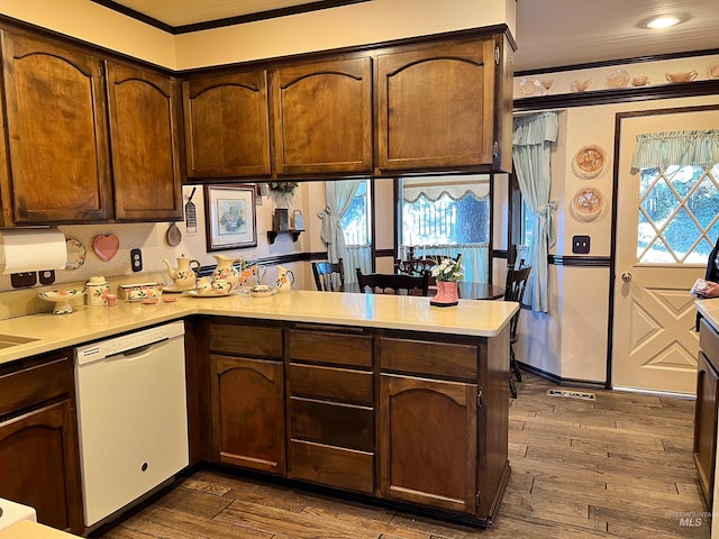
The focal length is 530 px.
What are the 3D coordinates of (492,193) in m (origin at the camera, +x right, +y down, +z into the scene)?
(1.26, -0.72, 5.02)

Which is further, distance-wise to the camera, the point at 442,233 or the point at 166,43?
the point at 442,233

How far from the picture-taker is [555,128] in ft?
13.7

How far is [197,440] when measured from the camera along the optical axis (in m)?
2.83

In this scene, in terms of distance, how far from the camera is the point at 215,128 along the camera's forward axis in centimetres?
308

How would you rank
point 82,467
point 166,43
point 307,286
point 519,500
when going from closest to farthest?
point 82,467 → point 519,500 → point 166,43 → point 307,286

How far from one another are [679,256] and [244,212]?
3334 mm

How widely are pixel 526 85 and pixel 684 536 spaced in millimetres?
3241

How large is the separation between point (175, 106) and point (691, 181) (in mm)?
3564

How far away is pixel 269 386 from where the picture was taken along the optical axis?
2.67m

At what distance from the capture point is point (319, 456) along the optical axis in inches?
102

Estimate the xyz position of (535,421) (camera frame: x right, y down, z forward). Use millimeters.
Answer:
(1177, 1019, 3551)

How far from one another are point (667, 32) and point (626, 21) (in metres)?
0.40

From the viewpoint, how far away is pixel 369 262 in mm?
5586

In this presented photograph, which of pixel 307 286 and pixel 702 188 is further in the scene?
pixel 307 286

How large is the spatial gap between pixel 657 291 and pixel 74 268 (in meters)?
3.95

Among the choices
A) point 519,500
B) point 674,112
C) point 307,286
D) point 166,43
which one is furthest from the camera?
point 307,286

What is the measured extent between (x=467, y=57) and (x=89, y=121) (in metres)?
1.86

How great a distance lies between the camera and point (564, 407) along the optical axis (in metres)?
3.81

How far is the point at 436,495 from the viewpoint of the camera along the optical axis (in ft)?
7.76

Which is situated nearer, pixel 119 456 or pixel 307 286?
pixel 119 456

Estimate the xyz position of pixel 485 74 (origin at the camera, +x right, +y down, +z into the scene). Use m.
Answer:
(0.59, -0.91, 2.47)

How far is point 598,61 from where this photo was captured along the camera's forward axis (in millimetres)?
3898
